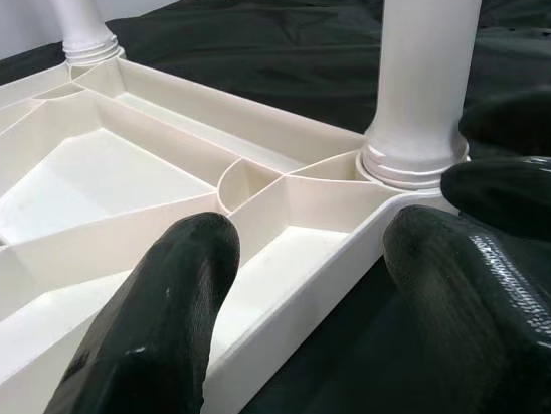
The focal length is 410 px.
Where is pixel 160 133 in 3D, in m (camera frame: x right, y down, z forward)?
(-0.079, -0.050, 0.278)

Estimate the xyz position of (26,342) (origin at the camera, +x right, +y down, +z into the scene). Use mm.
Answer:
(-105, 58, 173)

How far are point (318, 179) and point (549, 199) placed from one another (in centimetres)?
10.1

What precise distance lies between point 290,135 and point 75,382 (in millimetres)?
200

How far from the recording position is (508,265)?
0.066 metres

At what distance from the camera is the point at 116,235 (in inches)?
7.71

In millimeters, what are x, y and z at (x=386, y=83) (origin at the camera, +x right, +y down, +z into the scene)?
(48, -54, 177)

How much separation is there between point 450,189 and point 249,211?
86 millimetres

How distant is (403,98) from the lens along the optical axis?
17.3 centimetres

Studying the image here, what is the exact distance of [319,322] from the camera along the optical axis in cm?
16.5

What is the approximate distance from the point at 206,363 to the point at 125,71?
0.319 m

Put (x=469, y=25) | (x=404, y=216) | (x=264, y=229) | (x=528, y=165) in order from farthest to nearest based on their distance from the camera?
(x=264, y=229), (x=469, y=25), (x=528, y=165), (x=404, y=216)

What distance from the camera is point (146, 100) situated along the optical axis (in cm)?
33.7

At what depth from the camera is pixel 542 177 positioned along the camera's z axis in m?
0.118

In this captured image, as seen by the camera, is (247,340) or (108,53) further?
(108,53)

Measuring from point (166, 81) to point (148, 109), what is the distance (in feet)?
0.104

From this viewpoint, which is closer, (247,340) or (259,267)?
(247,340)

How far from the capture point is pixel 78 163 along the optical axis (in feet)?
0.924

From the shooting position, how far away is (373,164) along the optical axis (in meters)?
0.191

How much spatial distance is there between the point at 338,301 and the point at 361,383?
33mm

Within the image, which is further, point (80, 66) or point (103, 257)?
point (80, 66)

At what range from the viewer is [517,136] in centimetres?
17.5

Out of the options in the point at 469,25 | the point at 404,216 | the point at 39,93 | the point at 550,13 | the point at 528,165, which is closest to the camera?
the point at 404,216
